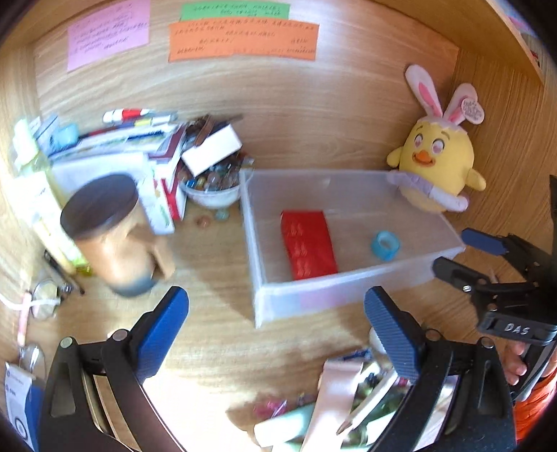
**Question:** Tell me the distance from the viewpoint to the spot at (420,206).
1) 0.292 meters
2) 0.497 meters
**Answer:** 1)

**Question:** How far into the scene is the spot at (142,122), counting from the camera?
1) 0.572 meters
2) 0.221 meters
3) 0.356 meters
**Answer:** 2)

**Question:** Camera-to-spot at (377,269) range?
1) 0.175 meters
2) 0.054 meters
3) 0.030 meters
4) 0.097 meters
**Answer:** 1)

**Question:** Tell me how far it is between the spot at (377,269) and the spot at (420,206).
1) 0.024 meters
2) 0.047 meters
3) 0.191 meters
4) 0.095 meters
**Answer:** 3)

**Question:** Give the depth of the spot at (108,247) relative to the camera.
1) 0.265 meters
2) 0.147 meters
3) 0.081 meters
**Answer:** 2)

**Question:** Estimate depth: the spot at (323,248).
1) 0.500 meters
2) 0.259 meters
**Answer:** 2)

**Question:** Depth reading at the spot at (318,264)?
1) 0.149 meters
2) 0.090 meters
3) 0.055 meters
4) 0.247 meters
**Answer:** 4)

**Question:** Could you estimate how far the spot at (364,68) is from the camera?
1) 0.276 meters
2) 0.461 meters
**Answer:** 1)

